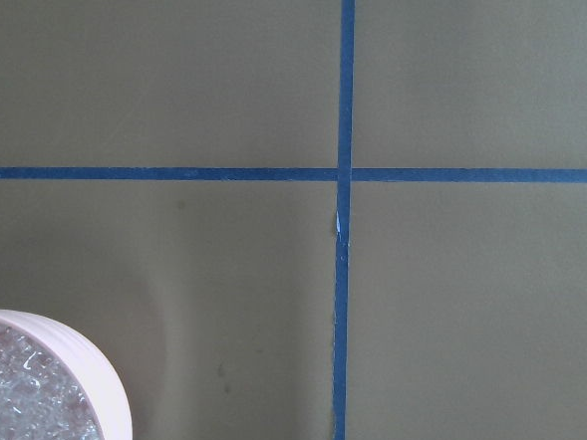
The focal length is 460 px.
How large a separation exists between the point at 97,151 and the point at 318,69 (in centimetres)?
19.2

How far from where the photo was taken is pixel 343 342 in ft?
1.169

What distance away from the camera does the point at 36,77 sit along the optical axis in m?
0.383

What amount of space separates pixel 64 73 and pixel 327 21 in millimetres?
220

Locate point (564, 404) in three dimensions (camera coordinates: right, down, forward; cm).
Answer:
(19.9, 13.6, 33.8)

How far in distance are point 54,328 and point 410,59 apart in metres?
0.317

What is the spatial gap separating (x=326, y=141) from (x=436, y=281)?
135mm

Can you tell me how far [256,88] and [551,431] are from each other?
1.117 ft

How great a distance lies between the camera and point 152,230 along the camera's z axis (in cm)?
37.3

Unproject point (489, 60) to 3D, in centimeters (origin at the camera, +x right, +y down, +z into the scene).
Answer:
(14.6, -11.9, 34.0)

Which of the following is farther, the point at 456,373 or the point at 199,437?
the point at 199,437

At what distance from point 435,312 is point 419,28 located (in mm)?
215

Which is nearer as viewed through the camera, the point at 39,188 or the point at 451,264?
the point at 451,264

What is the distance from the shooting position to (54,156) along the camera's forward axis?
38.2 cm

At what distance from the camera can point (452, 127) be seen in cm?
34.4

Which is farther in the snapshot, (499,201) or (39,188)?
(39,188)

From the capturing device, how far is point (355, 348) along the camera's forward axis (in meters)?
0.355

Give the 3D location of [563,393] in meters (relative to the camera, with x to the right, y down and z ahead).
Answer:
(0.198, 0.127, 0.338)

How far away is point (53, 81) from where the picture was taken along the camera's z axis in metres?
0.381

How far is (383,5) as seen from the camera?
34.9 centimetres

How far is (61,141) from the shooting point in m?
0.381
